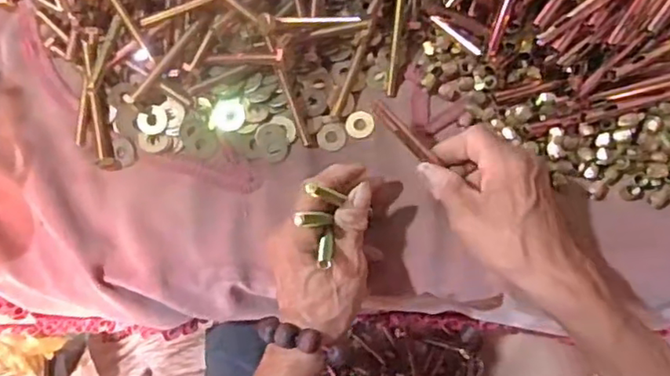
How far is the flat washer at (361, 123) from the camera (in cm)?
53.0
